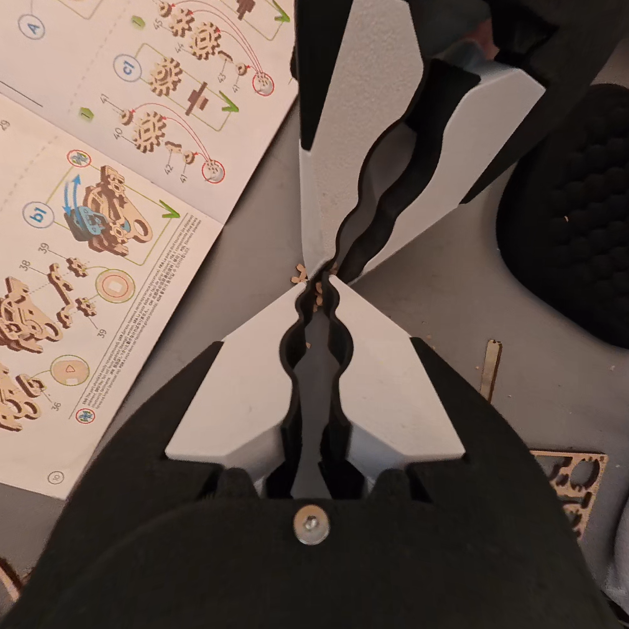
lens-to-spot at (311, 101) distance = 8.7 cm
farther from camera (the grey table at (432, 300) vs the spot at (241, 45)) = The grey table at (432, 300)
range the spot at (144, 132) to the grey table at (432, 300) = 16.8 cm
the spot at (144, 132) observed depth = 13.3 cm
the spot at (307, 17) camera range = 7.4 cm
